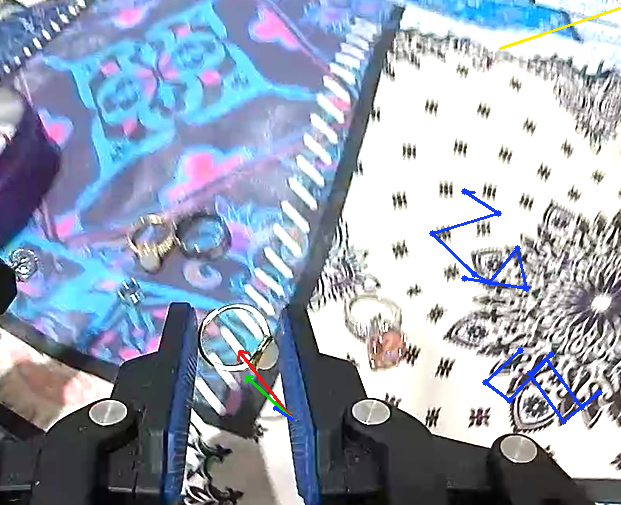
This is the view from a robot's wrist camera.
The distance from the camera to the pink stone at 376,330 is 17 centimetres.
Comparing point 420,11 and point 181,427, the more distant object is point 420,11.
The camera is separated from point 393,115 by 20 centimetres.
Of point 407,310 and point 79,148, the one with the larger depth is point 79,148.
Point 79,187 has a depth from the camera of 20 centimetres.
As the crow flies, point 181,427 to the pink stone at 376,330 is 10 centimetres.
